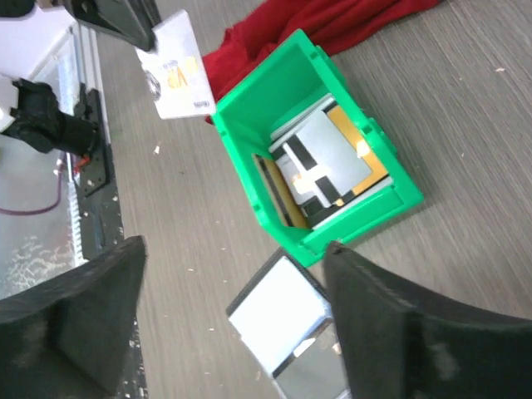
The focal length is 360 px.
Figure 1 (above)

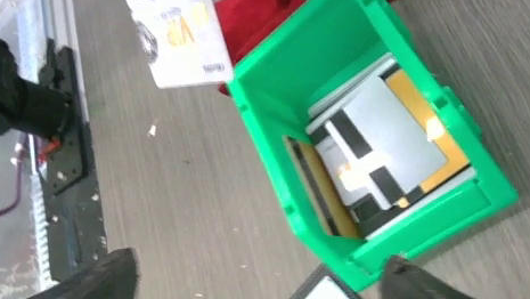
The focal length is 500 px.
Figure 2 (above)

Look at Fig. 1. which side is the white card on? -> left
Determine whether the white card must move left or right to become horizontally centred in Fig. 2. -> right
